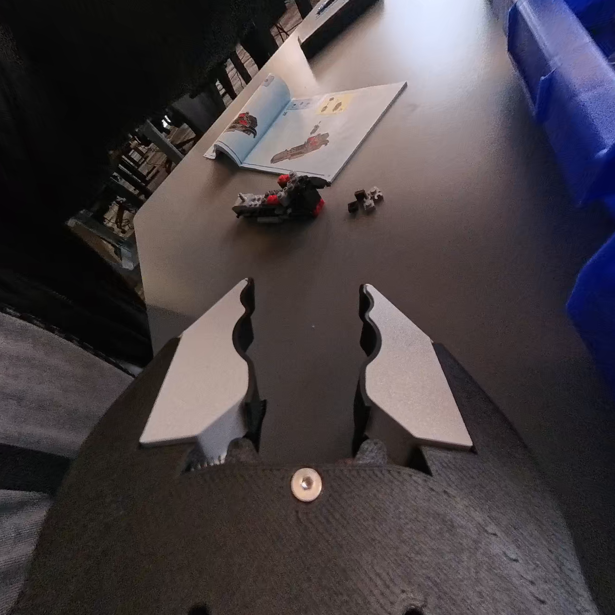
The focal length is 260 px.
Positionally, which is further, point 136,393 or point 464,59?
point 464,59

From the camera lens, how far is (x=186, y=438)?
0.202ft

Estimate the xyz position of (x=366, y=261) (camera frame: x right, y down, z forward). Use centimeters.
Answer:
(4.3, -3.4, 18.8)

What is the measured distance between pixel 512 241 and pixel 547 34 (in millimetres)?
95

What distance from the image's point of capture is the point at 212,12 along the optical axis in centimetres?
19.9

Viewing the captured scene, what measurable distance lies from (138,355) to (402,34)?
0.474 meters

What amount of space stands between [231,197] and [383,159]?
212 millimetres

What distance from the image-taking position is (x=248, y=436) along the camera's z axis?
0.574 feet

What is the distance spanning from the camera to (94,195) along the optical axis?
292 millimetres

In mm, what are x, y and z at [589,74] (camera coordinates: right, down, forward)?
(112, -93, 103)

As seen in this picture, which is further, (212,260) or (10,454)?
(212,260)

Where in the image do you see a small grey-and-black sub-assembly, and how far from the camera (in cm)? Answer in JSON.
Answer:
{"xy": [366, 199], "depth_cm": 21.2}

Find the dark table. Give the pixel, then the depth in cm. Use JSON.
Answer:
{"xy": [416, 266], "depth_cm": 16.6}

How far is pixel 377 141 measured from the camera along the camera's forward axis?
9.43 inches

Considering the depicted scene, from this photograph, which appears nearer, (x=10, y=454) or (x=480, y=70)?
(x=10, y=454)

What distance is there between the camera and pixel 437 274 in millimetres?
156

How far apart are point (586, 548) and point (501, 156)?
19.9 cm

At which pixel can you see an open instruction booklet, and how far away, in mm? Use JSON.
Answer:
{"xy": [299, 129], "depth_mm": 327}

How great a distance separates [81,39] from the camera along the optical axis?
0.186 meters

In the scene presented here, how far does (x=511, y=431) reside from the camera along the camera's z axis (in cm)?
6.5
